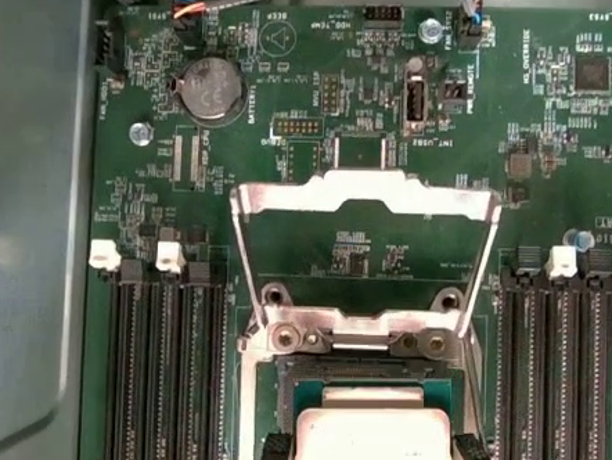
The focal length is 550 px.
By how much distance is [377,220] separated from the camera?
0.176 meters

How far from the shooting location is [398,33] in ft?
0.587

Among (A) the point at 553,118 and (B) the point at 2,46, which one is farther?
(A) the point at 553,118

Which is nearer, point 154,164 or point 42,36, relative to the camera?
point 42,36

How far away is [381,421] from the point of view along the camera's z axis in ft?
0.476

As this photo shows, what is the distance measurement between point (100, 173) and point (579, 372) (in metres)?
0.167

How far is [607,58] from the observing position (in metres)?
0.171

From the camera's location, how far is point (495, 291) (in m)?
0.171

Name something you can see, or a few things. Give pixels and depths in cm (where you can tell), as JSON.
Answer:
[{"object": "motherboard", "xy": [309, 71], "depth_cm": 18.1}, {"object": "cover", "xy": [362, 194]}]

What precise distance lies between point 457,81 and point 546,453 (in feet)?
0.395

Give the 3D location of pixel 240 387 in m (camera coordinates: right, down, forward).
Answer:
(-0.021, 0.050, 0.176)

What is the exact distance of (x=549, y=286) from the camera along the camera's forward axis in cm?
16.2

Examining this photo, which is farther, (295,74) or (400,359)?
(295,74)

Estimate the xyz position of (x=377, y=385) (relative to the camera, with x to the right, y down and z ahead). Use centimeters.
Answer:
(2.0, 4.4, 15.4)

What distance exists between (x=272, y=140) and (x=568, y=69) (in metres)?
0.099

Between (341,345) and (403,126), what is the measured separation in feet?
0.236

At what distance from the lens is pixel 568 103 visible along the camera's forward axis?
17.2 centimetres

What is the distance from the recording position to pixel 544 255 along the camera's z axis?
0.166m
